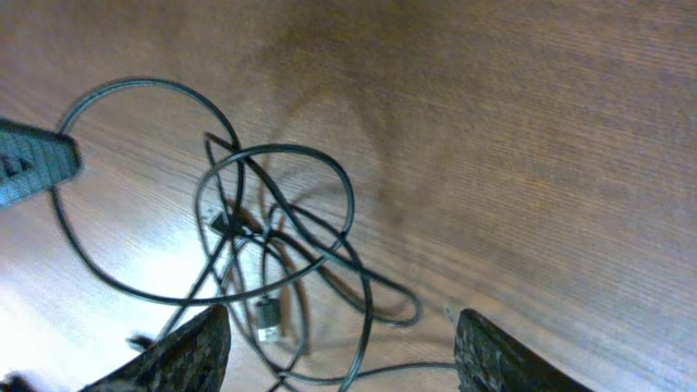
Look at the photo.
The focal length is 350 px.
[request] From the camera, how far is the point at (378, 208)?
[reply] 19.3 centimeters
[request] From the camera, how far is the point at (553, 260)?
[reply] 15.8 centimeters
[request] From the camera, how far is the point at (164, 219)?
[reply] 27.3 centimeters
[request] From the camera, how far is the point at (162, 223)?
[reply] 27.5 centimeters
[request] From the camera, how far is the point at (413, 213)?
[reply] 18.5 centimeters
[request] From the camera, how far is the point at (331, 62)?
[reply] 19.5 centimeters
